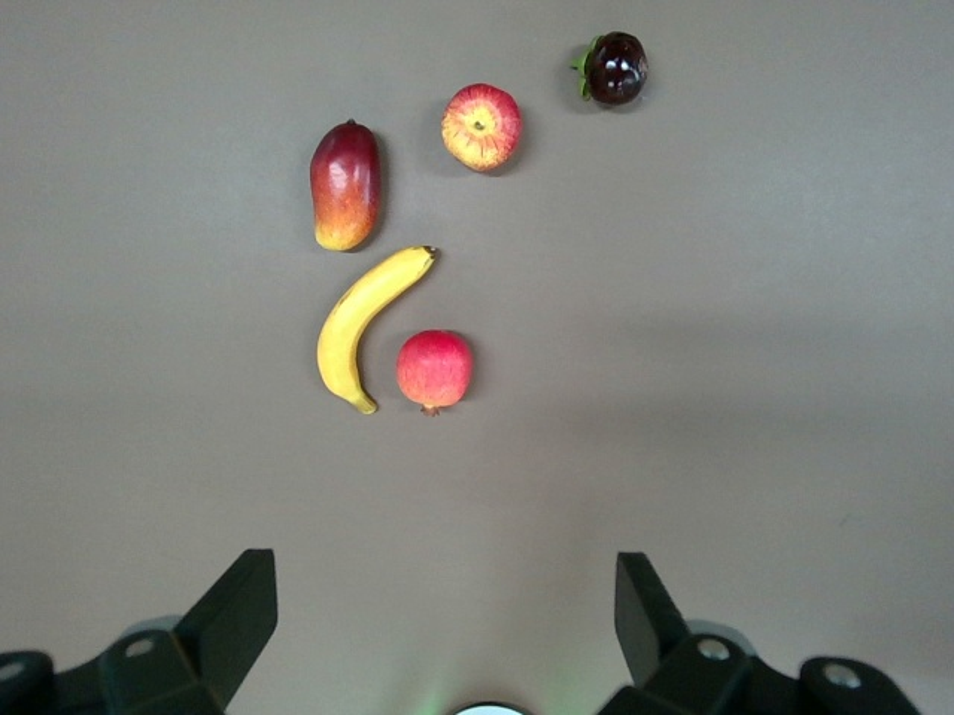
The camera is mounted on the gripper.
> How far must the jaws travel forward to reach the level of the long yellow banana at (403, 268)?
[A] 42.5 centimeters
[B] 23.3 centimeters
[C] 12.7 centimeters
A
> Would lining up on the long yellow banana at (403, 268) mean heading right?
[A] Yes
[B] No
B
> how much the gripper must go left-right, up-down and front-back for touching the pinkish-red round fruit at (436, 358)?
[A] right: 3.5 centimeters / down: 3.3 centimeters / forward: 40.1 centimeters
[B] right: 3.5 centimeters / up: 3.3 centimeters / forward: 40.1 centimeters
[C] left: 3.5 centimeters / up: 3.3 centimeters / forward: 40.1 centimeters
[D] left: 3.5 centimeters / down: 3.3 centimeters / forward: 40.1 centimeters
C
> If I want the jaws centered on the long yellow banana at (403, 268) vertically in the wrist view, how far up or down do I go?
[A] up: 12.0 centimeters
[B] down: 12.0 centimeters
A
